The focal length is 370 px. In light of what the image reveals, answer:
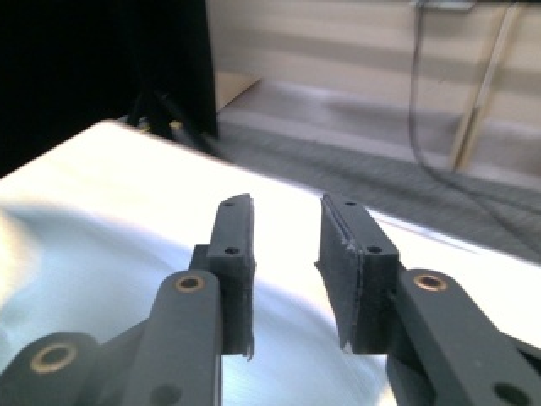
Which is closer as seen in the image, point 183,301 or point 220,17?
point 183,301

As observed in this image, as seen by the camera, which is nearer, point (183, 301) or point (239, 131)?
point (183, 301)

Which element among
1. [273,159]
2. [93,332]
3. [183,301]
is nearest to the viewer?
[183,301]

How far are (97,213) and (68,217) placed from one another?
0.037 metres

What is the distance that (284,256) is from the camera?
1.245 ft

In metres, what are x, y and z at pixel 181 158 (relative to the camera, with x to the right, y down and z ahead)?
(-0.127, -0.064, 0.522)

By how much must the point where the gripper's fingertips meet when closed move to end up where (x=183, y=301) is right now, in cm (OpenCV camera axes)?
(-1.9, 1.1, -4.8)

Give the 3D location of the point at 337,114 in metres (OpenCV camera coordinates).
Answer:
(0.321, -0.429, 1.788)

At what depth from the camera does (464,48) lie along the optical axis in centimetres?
114.9

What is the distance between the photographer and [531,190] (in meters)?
1.335

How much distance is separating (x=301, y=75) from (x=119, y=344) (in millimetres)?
1503

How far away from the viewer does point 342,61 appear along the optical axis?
4.406ft

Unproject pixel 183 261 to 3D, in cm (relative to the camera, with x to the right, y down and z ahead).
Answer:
(-9.2, 6.1, 38.4)

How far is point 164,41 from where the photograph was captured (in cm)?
121.4

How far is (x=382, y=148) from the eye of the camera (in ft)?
5.142

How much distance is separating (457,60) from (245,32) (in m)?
0.770

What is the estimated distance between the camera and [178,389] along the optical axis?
0.047 metres

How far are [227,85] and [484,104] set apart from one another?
1.167 m

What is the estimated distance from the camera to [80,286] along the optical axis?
1.215ft

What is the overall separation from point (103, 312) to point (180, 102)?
1.163m

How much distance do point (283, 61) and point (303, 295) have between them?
128.8cm

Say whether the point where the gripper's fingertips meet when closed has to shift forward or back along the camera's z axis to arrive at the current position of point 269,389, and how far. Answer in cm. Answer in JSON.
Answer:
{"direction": "forward", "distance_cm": 17.3}

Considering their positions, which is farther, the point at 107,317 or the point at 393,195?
the point at 393,195

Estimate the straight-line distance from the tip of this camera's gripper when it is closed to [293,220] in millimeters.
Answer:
303

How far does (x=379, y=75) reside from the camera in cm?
131.0

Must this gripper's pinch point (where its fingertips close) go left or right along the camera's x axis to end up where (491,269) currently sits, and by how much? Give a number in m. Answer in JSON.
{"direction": "right", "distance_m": 0.202}

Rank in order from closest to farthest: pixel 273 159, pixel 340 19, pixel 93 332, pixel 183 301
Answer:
pixel 183 301 < pixel 93 332 < pixel 340 19 < pixel 273 159
